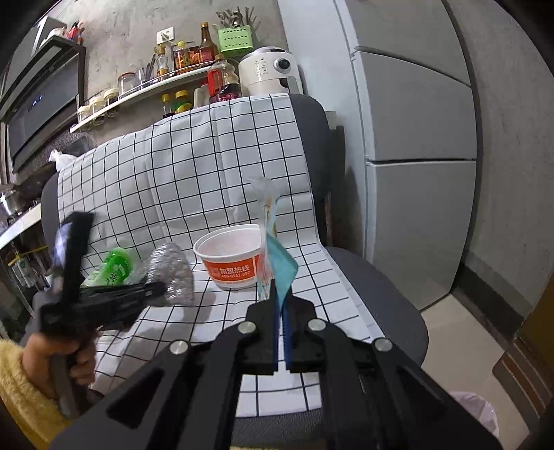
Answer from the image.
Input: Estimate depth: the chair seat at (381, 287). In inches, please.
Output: around 11.3 inches
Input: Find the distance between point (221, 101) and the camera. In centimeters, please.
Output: around 56.9 centimeters
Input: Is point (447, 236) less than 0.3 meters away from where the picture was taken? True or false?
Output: false
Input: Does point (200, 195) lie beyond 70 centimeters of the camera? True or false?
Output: false
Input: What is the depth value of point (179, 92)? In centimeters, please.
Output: around 67.8 centimeters
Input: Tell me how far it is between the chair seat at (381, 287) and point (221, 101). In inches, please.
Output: around 26.1 inches
